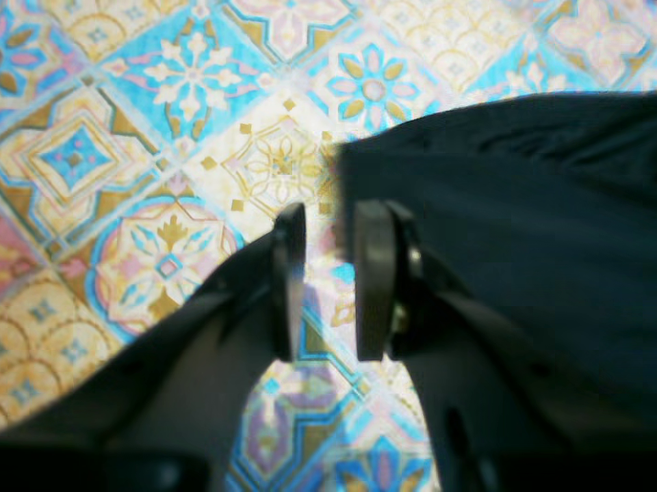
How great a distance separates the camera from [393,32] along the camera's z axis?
0.27 metres

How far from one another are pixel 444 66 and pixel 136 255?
0.24 m

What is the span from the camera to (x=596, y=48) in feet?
0.93

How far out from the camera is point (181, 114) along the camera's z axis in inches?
9.47

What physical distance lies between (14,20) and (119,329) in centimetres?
21.8

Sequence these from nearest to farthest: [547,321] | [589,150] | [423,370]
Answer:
[423,370]
[547,321]
[589,150]

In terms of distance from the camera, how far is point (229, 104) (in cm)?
24.5

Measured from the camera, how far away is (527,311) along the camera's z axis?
0.710 feet

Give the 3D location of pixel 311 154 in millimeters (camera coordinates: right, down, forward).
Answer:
(-10, -59, 241)

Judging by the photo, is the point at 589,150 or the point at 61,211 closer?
the point at 61,211

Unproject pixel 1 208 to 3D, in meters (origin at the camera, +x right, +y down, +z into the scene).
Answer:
(-0.185, -0.021, 0.216)

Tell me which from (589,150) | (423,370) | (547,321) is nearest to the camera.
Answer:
(423,370)

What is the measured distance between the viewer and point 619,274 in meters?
0.22

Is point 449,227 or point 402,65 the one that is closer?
point 449,227

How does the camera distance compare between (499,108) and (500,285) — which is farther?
(499,108)

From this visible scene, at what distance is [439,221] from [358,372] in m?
0.10

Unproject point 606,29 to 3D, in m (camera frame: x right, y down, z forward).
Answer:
(0.223, -0.174, 0.288)

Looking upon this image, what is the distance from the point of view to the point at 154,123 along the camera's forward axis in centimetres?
23.7

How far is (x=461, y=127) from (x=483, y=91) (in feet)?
0.12

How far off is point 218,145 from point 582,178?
24.5cm

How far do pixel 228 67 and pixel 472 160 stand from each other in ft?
0.57

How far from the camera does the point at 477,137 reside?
0.25 metres

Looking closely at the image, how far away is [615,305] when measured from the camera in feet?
0.72
